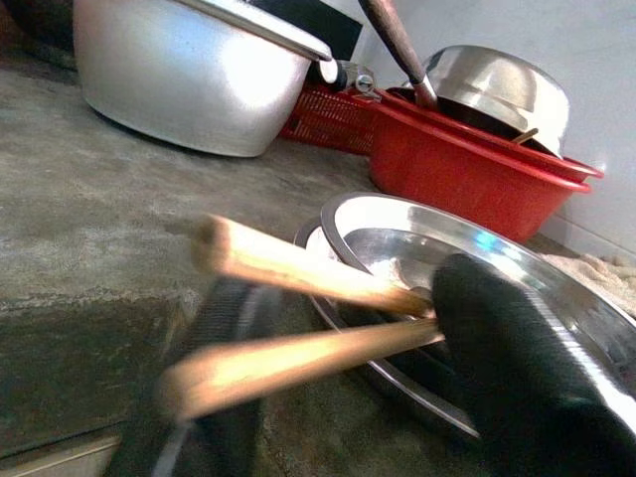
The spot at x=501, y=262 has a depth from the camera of 23.9 centimetres.
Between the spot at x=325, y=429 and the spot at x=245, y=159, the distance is 30.2 centimetres.
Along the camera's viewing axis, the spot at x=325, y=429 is 12.8 centimetres out.
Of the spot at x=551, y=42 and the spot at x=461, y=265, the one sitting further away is the spot at x=551, y=42.
